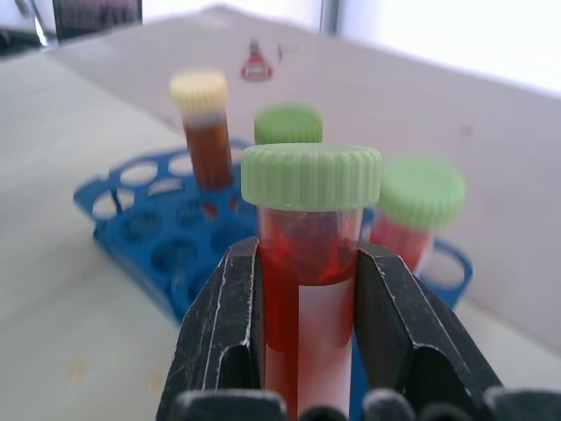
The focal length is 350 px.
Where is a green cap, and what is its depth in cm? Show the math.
Location: (308, 177)
Edge pixels: (241, 177), (379, 177)
Apparent size = 379 − 241 = 138 px
Real size ≈ 3.1 cm
Depth = focal length × real size ÷ apparent size = 350 × 3.1 ÷ 138 = 7.9 cm
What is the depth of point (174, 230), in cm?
22.0
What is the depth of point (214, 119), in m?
0.206
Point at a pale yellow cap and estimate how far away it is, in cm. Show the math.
Location: (199, 92)
Edge pixels: (170, 94), (228, 90)
Apparent size = √((228 − 170)² + (94 − 90)²) = 58 px
Real size ≈ 3.3 cm
Depth = focal length × real size ÷ apparent size = 350 × 3.3 ÷ 58 = 19.9 cm
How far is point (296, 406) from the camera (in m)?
0.093
